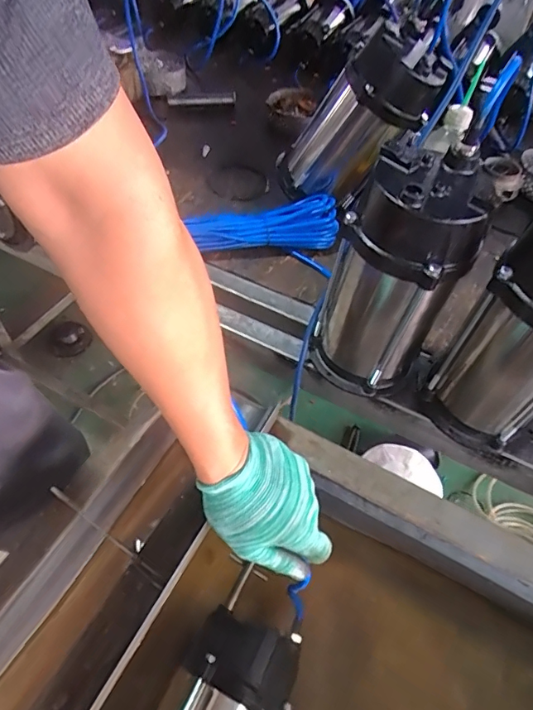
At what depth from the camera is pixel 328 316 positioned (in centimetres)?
56.3

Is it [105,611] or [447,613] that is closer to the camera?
[105,611]

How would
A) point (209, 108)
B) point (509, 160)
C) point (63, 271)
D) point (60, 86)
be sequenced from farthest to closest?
point (209, 108) > point (509, 160) > point (63, 271) > point (60, 86)

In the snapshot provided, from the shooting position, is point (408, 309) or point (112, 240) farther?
point (408, 309)

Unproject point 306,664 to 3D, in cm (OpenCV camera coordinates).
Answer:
(4.6, 35.4, 53.7)

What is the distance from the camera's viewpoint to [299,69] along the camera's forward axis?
1.085m

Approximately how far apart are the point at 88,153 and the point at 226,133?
0.802 meters

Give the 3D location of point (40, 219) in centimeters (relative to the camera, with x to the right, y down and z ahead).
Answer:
(-13.3, -8.0, 27.7)

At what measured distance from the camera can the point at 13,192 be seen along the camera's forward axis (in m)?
0.265

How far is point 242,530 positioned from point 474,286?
0.502 metres

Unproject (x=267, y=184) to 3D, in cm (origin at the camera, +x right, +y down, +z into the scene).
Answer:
(0.2, -29.5, 81.5)

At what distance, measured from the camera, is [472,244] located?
0.404 metres

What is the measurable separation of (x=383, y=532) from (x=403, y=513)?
6.0 centimetres

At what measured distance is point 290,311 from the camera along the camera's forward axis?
64.4 cm

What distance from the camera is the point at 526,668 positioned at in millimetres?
555

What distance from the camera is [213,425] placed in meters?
0.363

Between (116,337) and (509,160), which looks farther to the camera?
(509,160)

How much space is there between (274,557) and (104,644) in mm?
160

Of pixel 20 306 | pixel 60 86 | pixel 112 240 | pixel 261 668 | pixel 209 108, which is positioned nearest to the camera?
pixel 60 86

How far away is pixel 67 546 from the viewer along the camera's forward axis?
0.458 meters

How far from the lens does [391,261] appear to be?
411mm

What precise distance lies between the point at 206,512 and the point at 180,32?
1300 mm

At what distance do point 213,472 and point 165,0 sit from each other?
1371 millimetres
